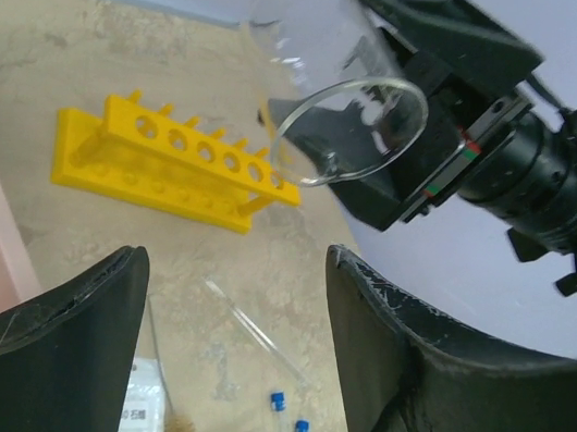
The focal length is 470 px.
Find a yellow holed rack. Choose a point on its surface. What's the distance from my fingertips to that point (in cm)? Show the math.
Where the fingertips would meet: pixel (234, 256), depth ≈ 14.8 cm
Yellow holed rack: pixel (158, 181), depth ≈ 47.4 cm
Ahead = object depth - fingertip depth = 47.4 - 14.8 = 32.6 cm
Right of the fingertips ≈ -9.5 cm
Down from the fingertips ≈ -2.1 cm
Distance = √(ahead² + right² + down²) = √(32.6² + (-9.5)² + (-2.1)²) = 34.0 cm
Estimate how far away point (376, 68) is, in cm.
15.6
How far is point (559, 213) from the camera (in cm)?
24.4
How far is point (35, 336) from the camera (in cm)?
7.6
